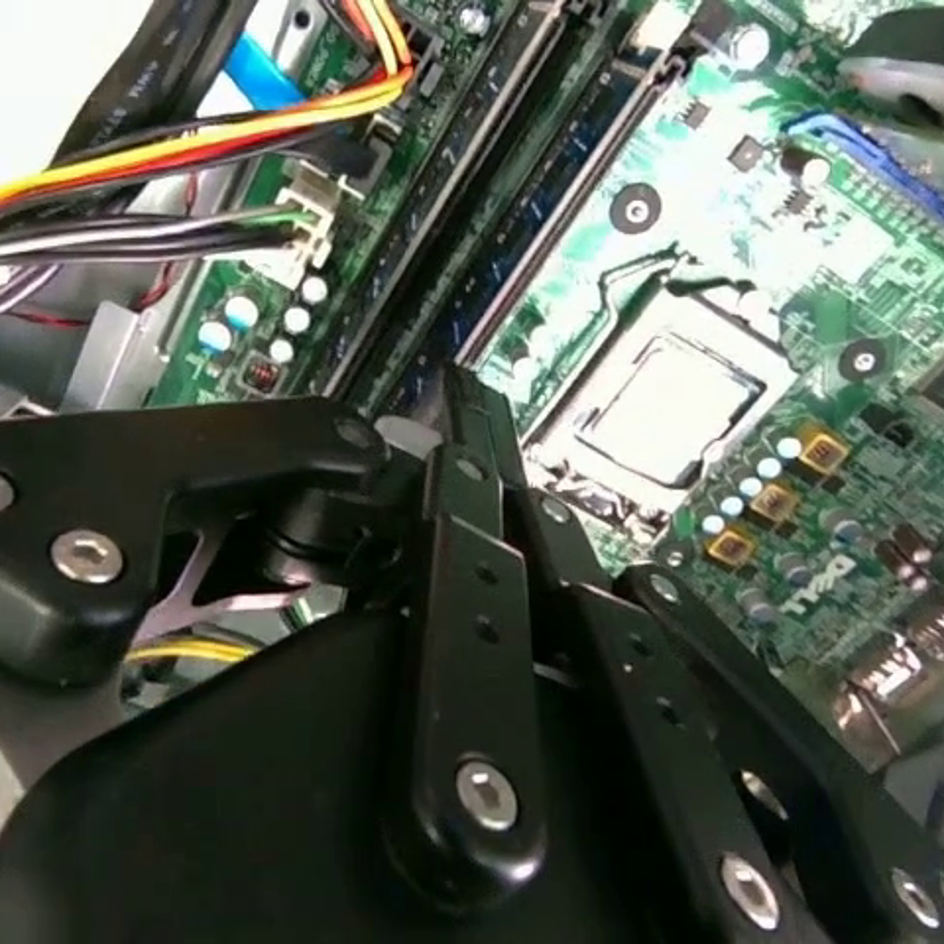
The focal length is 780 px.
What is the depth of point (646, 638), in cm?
9.5
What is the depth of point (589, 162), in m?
0.164
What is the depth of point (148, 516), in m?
0.082
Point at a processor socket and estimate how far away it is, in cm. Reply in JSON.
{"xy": [683, 382], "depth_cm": 19.8}
